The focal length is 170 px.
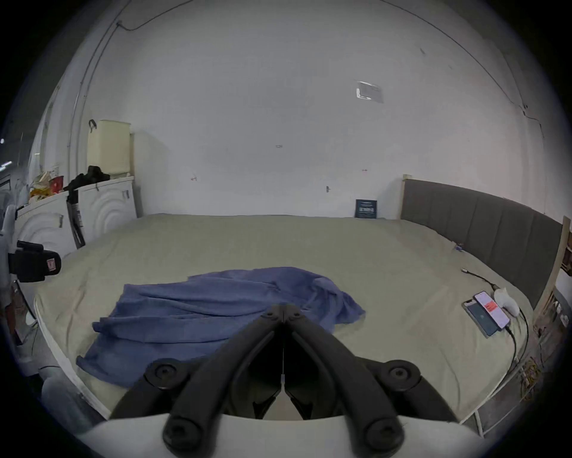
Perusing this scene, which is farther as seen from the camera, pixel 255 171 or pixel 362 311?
pixel 255 171

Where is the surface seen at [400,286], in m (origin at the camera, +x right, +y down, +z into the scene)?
(0.313, 0.157, 0.378)

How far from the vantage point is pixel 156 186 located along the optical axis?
1128 mm

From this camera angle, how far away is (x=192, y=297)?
30.8cm

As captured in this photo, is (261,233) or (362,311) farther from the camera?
(261,233)

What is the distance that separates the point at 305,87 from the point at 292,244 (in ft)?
3.516

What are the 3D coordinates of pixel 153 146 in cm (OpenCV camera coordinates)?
(-110.4, -68.9, 101.9)

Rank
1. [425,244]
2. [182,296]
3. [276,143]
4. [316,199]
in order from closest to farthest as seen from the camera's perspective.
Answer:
[182,296] → [425,244] → [276,143] → [316,199]

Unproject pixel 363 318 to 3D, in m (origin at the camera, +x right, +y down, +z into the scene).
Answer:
(0.161, 0.186, 0.298)

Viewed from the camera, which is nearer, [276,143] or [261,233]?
[261,233]

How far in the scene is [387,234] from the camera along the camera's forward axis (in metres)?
0.752

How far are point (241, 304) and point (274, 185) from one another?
0.934 metres

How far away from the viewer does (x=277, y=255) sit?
559 mm

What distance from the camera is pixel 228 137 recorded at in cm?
102.0

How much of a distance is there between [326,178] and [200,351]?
113.2cm

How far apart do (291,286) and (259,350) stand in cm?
28.3

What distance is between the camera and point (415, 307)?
30.1cm

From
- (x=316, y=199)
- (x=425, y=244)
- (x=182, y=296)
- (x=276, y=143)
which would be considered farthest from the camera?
(x=316, y=199)

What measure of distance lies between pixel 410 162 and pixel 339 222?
2.673 feet

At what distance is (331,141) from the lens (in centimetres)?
102.1

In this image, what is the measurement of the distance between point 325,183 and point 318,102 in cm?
58.3

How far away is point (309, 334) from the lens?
2.84 inches

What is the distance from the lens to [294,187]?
1128mm
